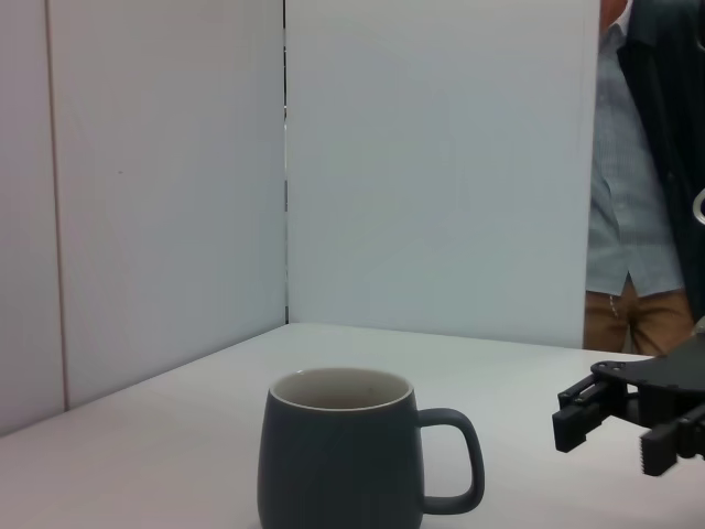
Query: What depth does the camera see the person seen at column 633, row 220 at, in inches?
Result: Approx. 43.8 in
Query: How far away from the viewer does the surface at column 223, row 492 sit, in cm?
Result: Approx. 43.8 cm
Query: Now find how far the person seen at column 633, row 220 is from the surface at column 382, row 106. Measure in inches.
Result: Approx. 19.7 in
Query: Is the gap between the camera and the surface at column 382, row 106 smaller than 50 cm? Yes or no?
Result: No
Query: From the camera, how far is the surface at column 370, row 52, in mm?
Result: Approx. 884 mm
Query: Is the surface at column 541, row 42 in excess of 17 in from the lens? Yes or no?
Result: Yes
